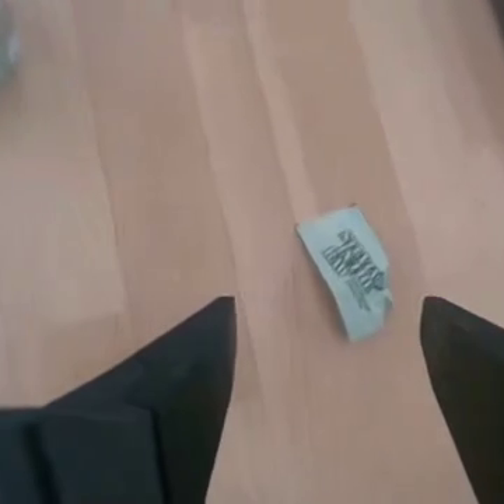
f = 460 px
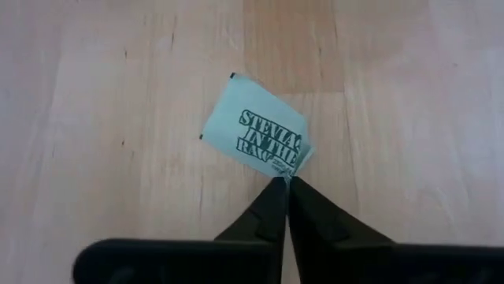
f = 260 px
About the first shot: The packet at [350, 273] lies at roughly 20.5cm from the camera.
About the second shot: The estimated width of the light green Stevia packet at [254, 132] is 3.2cm.
